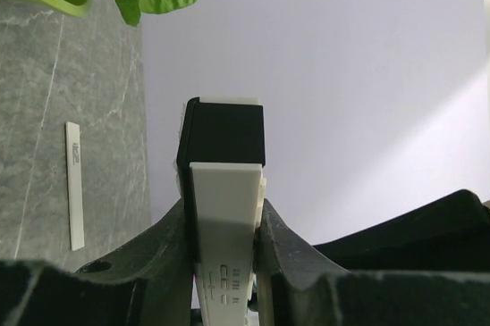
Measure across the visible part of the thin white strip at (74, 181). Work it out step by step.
Real size ≈ 15.1 cm
Endpoints: (72, 122), (77, 248)
Size in pixels = √((77 − 72)² + (248 − 122)²) = 126 px
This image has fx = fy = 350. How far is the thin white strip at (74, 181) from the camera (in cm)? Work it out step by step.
Distance from the camera = focal length × real size / size in pixels = 350 × 15.1 / 126 = 41.9 cm
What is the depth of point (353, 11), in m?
0.865
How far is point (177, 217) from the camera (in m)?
0.113
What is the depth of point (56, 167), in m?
0.385
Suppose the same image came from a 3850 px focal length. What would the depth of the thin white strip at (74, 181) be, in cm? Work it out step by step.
Distance from the camera = focal length × real size / size in pixels = 3850 × 15.1 / 126 = 461.4 cm
